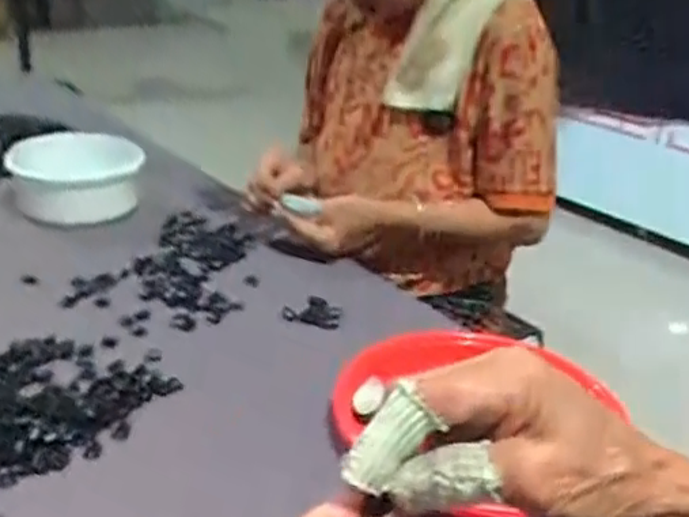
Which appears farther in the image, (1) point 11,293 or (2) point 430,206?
(2) point 430,206

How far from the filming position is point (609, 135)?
211.3 centimetres

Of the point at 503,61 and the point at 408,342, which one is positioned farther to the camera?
the point at 503,61

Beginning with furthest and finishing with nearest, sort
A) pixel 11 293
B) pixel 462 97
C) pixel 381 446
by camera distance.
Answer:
pixel 462 97 → pixel 11 293 → pixel 381 446

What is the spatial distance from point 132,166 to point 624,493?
0.875 meters

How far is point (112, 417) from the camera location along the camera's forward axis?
612mm

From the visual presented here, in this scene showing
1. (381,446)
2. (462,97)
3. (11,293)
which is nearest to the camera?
(381,446)

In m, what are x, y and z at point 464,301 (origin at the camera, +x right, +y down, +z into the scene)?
(0.156, 0.056, 0.987)

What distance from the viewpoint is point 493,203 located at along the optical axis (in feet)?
2.950

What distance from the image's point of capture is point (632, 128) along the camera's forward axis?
2.130 m

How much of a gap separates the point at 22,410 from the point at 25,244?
0.314m

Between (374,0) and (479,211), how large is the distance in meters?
0.277

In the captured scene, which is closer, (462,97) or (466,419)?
(466,419)

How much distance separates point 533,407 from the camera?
0.273 metres

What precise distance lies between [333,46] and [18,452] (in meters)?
0.665

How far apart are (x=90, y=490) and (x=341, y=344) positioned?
0.928 ft

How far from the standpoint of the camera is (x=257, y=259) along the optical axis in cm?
88.4

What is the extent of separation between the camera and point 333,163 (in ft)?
3.616

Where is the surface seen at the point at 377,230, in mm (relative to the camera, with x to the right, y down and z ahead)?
(39, -34, 918)

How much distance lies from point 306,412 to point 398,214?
323 mm

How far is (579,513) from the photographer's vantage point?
0.880ft

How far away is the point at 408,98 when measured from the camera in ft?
3.430

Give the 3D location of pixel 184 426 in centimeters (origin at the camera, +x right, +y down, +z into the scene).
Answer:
(-13.1, 13.7, 62.7)
